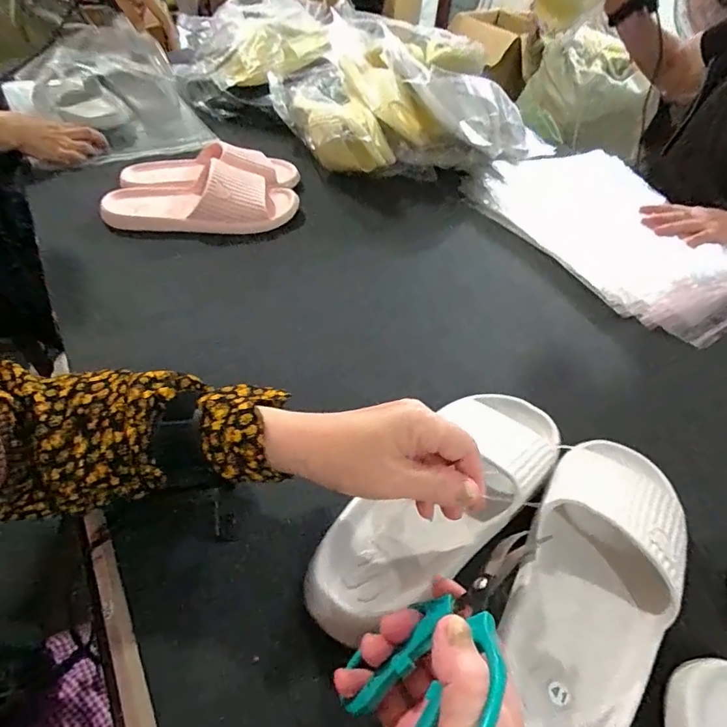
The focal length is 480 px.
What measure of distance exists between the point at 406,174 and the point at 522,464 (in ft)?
2.048

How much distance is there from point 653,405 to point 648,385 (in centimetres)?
2.7

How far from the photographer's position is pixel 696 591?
0.404 metres

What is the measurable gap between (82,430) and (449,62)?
86.3 cm

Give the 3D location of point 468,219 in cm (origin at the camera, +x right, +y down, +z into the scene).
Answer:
(16.6, -22.8, 76.2)

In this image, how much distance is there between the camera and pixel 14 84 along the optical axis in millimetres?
1006

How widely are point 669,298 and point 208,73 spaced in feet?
3.022

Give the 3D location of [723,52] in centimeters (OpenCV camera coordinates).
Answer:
(68.0, -58.8, 91.2)

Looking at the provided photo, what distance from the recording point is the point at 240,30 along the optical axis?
0.954 meters

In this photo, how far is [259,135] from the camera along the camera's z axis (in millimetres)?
943

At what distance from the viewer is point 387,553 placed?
0.361 m

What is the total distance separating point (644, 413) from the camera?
24.46 inches

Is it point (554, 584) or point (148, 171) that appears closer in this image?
point (554, 584)

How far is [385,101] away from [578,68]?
1900mm

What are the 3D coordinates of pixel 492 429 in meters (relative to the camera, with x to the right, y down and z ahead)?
(0.109, 0.056, 0.410)

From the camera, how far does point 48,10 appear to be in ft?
4.405

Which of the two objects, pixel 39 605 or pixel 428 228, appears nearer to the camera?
pixel 39 605

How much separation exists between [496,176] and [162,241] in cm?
54.6

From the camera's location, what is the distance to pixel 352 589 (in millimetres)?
341

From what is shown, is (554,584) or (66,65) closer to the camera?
(554,584)

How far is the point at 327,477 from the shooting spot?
29.1 cm

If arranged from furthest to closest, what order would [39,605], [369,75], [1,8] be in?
[1,8], [369,75], [39,605]

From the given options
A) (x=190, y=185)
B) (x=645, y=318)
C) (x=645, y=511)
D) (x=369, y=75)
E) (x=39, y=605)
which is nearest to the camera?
(x=645, y=511)
